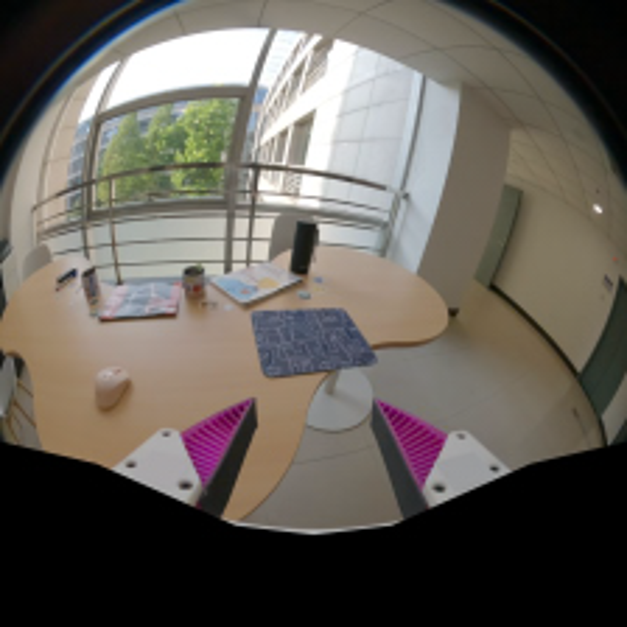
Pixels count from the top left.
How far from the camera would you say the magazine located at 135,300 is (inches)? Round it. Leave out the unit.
25
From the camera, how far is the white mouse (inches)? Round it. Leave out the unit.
14
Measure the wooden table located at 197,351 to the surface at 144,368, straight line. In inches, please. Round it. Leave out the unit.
6
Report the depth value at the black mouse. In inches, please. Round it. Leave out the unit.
Not in the image.
